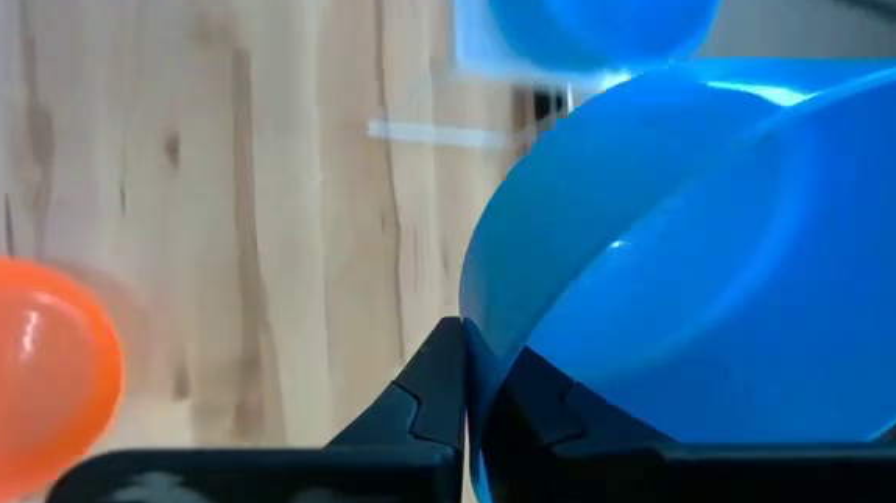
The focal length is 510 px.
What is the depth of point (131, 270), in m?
0.30
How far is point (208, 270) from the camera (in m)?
0.32
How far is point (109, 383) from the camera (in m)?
0.27
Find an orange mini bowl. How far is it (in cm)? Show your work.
Location: (28, 354)
Opposite edges: (28, 262), (28, 494)
Size in the image = 494 - 262 = 232 px
Actual size ≈ 11.3 cm
Depth = focal length * actual size / size in the image = 510 * 11.3 / 232 = 24.8 cm
